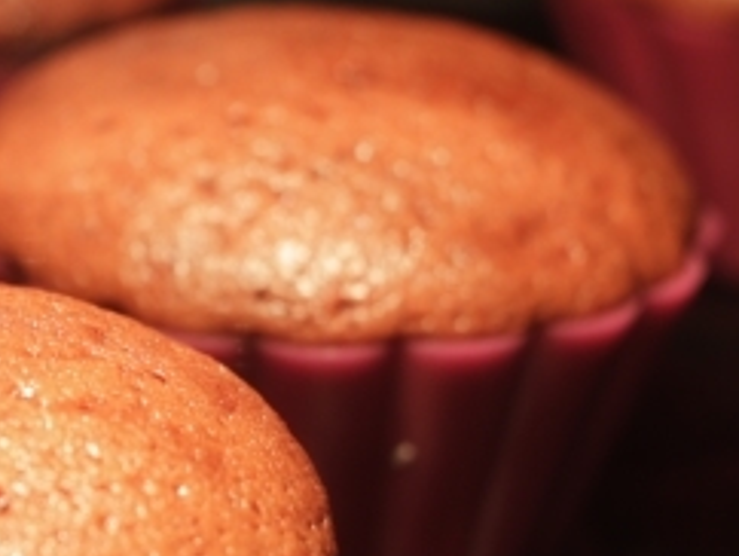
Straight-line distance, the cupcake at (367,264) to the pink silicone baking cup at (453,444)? 2.2 centimetres
